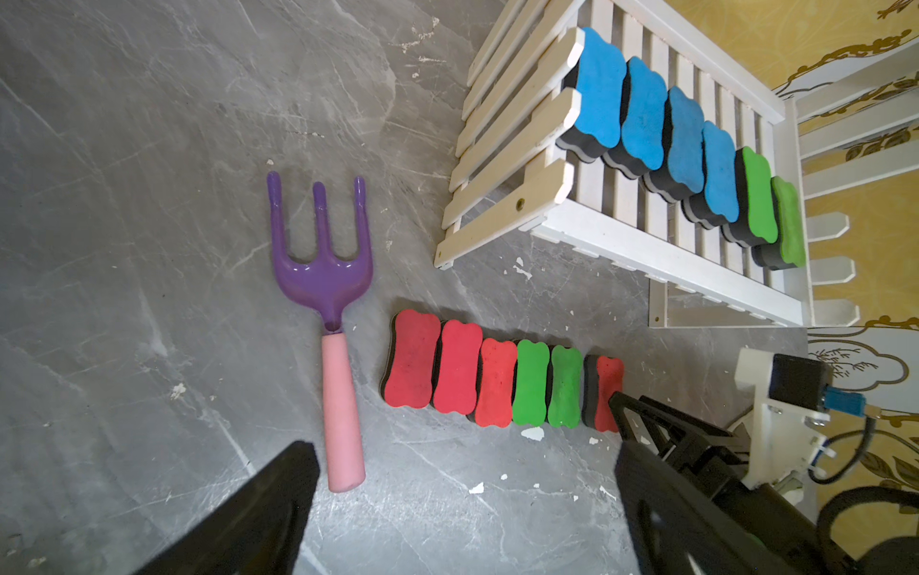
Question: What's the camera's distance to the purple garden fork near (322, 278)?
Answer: 248mm

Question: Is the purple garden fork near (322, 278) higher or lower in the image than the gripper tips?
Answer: higher

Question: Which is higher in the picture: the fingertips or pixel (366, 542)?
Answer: the fingertips

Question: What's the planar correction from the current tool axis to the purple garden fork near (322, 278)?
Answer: left 107mm; down 24mm

